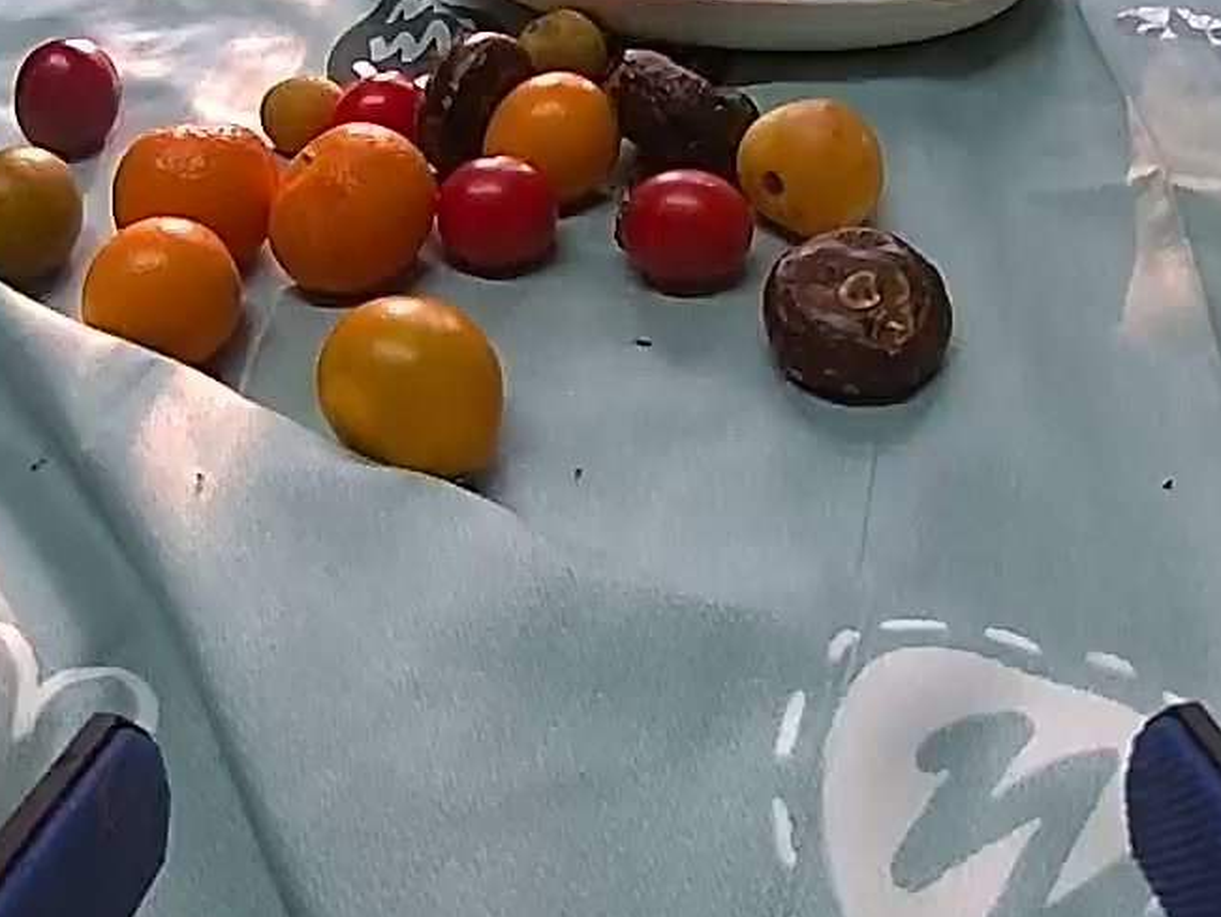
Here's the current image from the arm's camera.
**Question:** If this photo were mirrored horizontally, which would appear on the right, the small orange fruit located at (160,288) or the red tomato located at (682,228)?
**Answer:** The small orange fruit

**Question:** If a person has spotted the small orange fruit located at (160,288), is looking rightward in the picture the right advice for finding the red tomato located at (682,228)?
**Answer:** Yes

